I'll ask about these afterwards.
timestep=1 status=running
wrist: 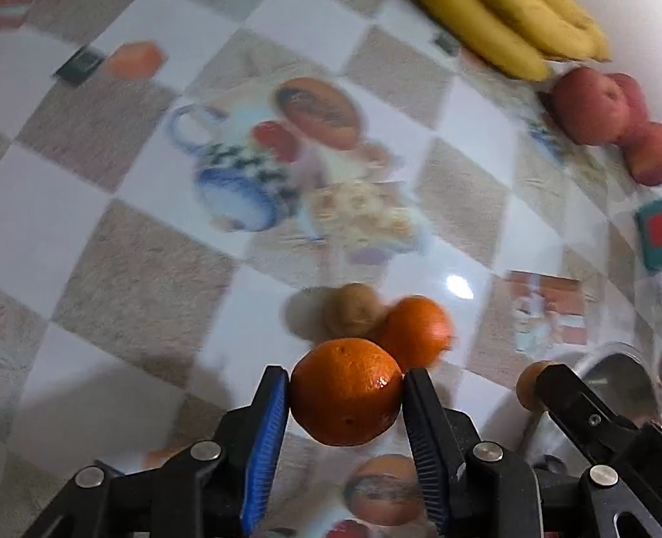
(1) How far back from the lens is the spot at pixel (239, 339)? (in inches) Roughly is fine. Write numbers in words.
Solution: Six inches
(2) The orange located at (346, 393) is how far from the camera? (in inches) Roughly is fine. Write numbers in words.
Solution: Four inches
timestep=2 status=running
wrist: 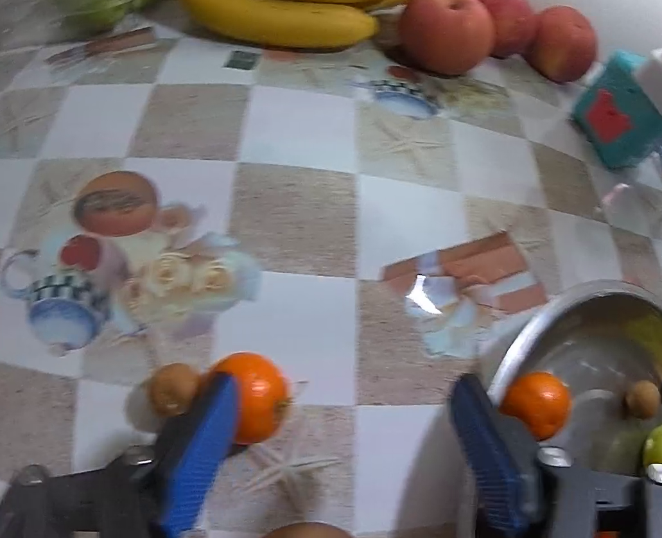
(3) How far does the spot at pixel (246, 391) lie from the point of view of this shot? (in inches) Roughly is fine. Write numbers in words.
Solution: Five inches
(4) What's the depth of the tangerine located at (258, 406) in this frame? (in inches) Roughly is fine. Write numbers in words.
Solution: Five inches
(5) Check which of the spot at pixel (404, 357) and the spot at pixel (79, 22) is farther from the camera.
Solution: The spot at pixel (79, 22)
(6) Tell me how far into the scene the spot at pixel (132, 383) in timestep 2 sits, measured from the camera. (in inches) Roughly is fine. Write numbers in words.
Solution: Six inches
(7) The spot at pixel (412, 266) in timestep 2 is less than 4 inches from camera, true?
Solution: No
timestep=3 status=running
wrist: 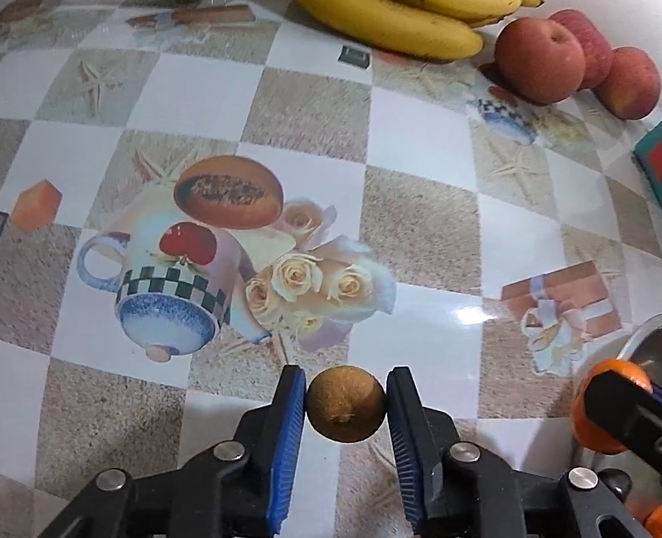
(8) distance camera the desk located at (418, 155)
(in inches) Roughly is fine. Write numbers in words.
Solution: Eight inches
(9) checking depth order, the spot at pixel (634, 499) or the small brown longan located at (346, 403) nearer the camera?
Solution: The small brown longan located at (346, 403)
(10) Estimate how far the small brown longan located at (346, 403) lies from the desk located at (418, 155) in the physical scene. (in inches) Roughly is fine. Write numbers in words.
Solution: Six inches
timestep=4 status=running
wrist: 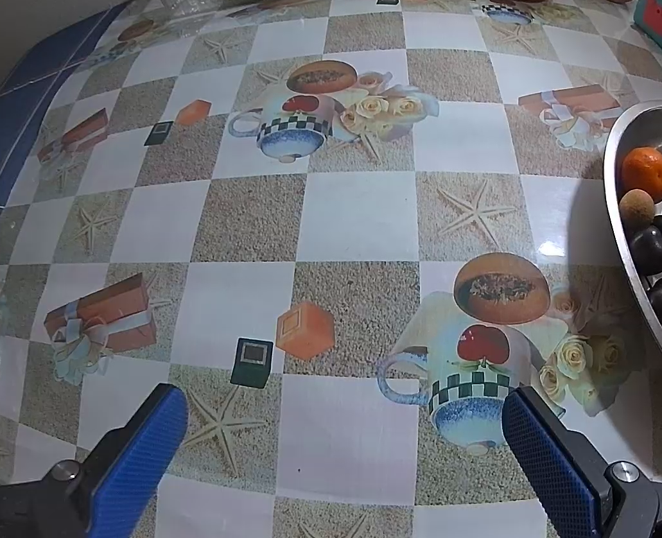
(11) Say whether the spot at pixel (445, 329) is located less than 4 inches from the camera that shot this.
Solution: No
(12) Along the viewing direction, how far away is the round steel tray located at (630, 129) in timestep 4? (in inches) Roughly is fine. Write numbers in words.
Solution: Seven inches
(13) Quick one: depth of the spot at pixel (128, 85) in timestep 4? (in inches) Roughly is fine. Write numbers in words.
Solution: Thirteen inches
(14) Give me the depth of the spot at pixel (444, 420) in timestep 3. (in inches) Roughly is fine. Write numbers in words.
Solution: Four inches
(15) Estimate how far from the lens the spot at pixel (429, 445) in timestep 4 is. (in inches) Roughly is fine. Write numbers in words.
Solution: Seven inches
